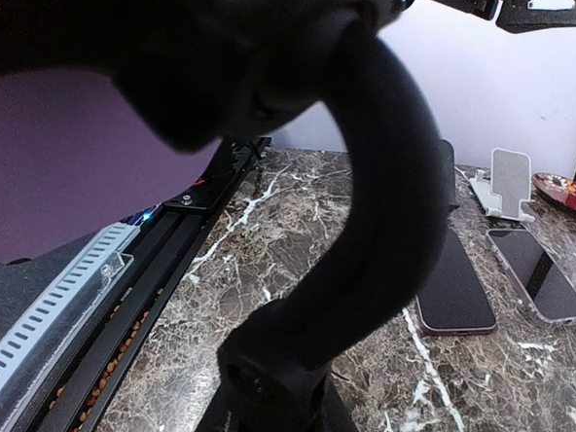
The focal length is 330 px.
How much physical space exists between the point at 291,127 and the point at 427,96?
27.0 centimetres

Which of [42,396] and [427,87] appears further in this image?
[427,87]

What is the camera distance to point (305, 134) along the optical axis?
0.630m

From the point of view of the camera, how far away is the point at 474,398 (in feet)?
0.598

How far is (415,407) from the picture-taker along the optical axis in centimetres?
18.2

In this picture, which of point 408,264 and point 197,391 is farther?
point 197,391

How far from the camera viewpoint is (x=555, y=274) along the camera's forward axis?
27.4cm

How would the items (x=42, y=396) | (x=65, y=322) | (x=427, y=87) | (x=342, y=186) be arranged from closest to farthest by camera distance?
(x=42, y=396) < (x=65, y=322) < (x=342, y=186) < (x=427, y=87)

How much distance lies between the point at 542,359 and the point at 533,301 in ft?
0.218

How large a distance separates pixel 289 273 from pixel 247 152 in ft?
0.986

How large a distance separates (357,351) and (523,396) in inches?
5.30

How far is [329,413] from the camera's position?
6.8 cm

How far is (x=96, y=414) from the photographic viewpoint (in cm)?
16.6

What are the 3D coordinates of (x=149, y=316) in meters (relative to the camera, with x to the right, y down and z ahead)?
(-0.112, 0.082, 0.246)

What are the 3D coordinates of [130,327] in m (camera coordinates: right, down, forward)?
(-0.125, 0.090, 0.237)

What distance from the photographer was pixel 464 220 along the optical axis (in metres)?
0.389

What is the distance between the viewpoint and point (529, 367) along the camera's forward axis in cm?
19.6

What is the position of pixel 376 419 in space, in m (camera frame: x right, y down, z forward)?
(0.056, 0.126, 0.177)

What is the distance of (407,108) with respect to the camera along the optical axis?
0.033m

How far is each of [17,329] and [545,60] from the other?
2.926ft

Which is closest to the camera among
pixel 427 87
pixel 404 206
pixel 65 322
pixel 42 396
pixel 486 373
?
pixel 404 206

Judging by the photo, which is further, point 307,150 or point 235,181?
point 307,150

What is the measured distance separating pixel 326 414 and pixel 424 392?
0.167 meters
